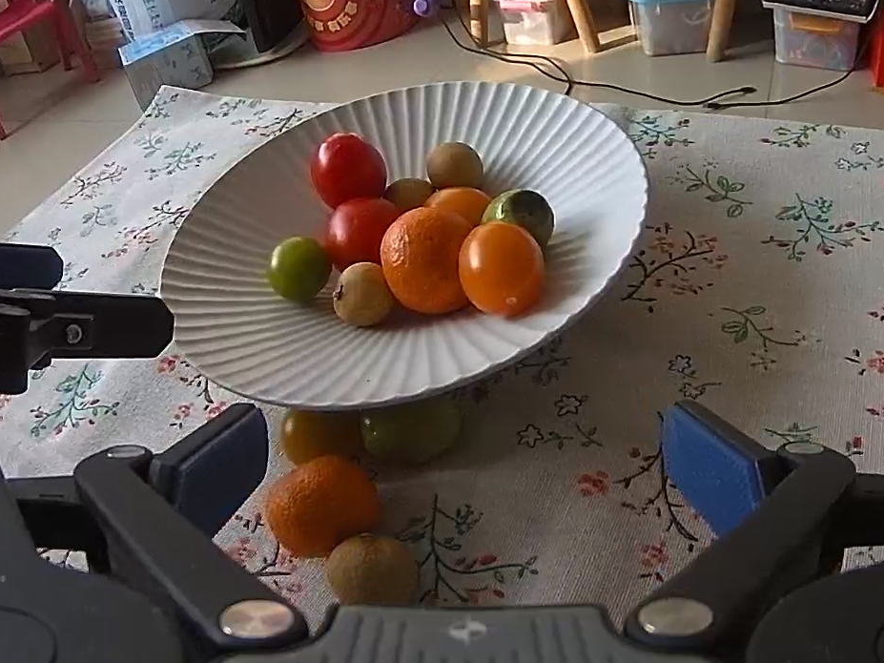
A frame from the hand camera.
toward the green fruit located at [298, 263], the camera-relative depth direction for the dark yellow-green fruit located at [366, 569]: farther
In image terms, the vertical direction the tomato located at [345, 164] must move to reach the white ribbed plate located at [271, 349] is down.
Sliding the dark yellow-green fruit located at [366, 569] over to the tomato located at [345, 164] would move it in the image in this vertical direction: up.
